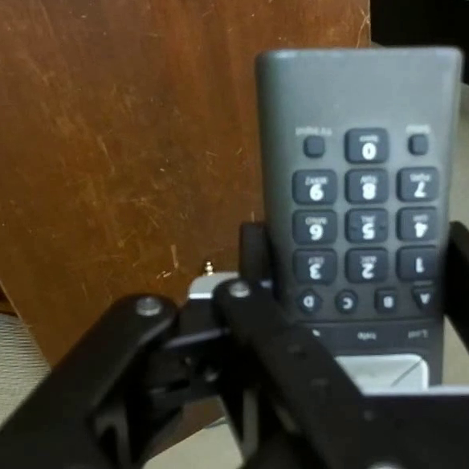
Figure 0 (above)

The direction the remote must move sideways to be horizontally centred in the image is left.
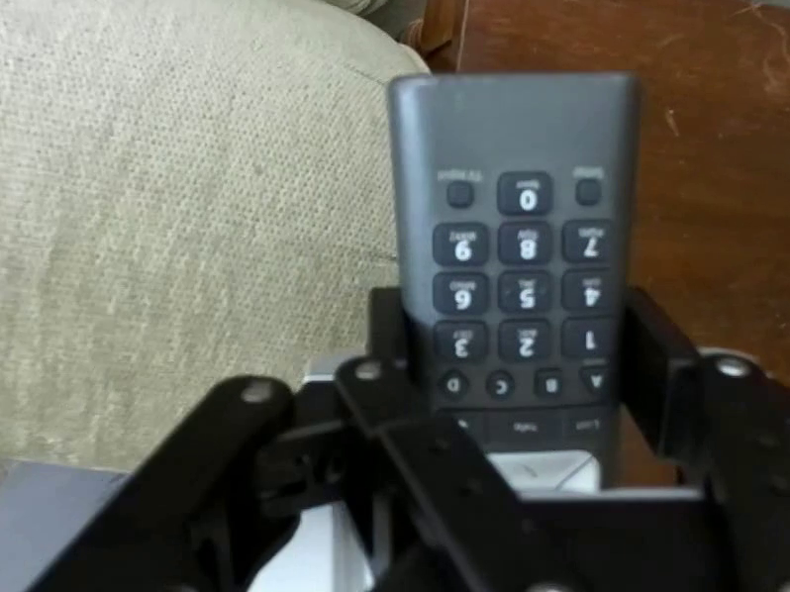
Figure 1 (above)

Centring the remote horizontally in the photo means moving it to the left.
